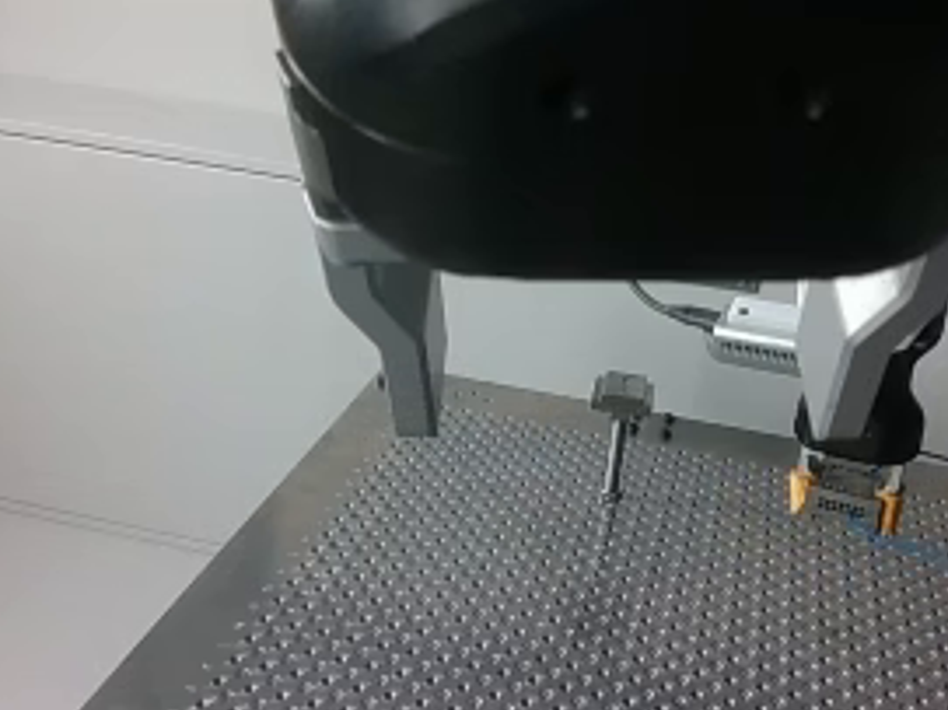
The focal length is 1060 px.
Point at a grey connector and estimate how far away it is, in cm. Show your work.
Position in the image: (753, 337)
Edges: (752, 365), (765, 299)
Size in the image = √((765 − 752)² + (365 − 299)²) = 67 px
Physical size ≈ 3.6 cm
Depth = focal length × physical size / size in the image = 1060 × 3.6 / 67 = 57.0 cm
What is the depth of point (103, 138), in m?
1.536
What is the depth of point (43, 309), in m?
1.675
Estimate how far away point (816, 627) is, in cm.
73.7
